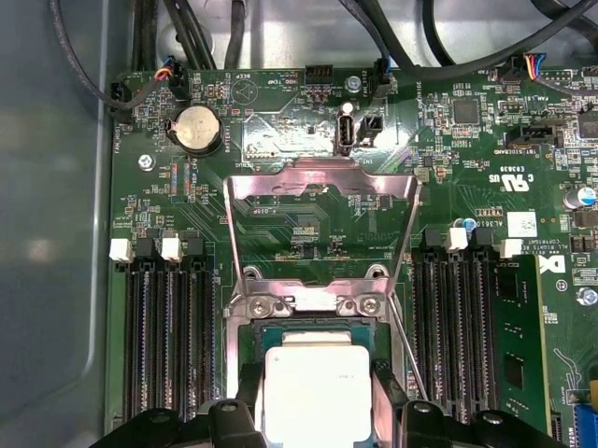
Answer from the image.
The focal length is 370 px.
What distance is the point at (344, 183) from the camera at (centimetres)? 16.6
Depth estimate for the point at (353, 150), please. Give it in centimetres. 16.8
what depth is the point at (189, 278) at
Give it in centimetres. 15.9
